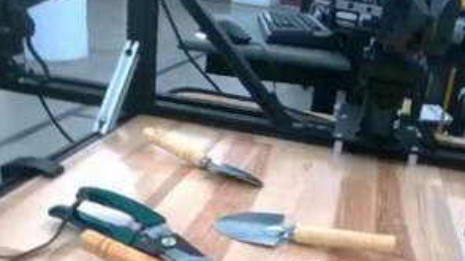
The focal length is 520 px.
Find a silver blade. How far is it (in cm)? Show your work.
Position in the image: (250, 228)
Edge pixels: (215, 225), (286, 231)
Size in pixels = √((286 − 215)² + (231 − 225)²) = 71 px
True size ≈ 6.8 cm
Depth = focal length × true size / size in pixels = 520 × 6.8 / 71 = 49.8 cm
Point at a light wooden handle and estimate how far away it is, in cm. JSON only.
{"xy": [109, 249], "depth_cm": 40.2}
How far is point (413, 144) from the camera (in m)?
0.738
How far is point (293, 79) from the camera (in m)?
1.068
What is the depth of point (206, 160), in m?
0.616
